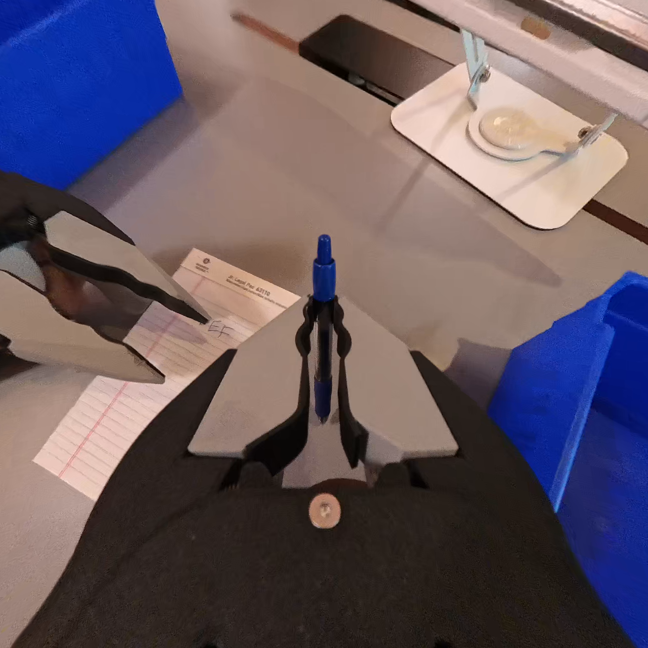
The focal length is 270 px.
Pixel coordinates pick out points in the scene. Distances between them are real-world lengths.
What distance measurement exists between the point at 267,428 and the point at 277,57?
483mm

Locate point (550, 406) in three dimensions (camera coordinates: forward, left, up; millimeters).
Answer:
(139, -116, -42)

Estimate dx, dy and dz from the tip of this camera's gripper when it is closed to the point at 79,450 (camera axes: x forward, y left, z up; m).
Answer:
(0.052, 0.184, -0.110)

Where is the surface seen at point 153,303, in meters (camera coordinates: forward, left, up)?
(0.243, 0.153, 0.019)

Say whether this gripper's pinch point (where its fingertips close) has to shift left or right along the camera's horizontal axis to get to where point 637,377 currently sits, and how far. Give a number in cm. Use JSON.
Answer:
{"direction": "right", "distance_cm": 21.0}

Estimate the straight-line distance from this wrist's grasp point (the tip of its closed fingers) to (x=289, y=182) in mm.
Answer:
199

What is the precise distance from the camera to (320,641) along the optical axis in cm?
3.7

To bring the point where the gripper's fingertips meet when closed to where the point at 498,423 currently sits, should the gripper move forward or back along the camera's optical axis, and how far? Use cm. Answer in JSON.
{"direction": "forward", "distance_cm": 3.3}

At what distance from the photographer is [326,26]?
38.4 centimetres

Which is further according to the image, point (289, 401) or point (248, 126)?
point (248, 126)

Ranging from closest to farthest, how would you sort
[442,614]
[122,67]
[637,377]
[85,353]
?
[442,614]
[85,353]
[637,377]
[122,67]

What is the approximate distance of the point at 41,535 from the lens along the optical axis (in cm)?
18.8

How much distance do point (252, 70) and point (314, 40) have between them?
0.333 feet

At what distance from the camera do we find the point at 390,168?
11.73 inches

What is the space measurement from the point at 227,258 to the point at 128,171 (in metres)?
0.163

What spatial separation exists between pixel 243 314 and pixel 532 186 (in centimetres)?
32.2

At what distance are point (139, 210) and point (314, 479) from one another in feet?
1.000

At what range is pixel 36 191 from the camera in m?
0.158

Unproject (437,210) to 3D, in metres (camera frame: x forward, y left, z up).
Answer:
(0.279, -0.117, 0.116)

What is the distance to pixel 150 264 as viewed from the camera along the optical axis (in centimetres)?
17.3

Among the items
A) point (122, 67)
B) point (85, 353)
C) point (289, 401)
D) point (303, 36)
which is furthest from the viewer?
point (303, 36)

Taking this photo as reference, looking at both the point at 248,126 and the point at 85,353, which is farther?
the point at 248,126

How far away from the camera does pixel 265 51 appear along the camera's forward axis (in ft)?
1.203

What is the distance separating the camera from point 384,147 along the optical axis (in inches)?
12.13

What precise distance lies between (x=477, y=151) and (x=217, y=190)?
0.287m

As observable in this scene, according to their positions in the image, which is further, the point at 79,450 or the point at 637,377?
the point at 79,450

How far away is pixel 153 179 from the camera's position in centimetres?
29.3
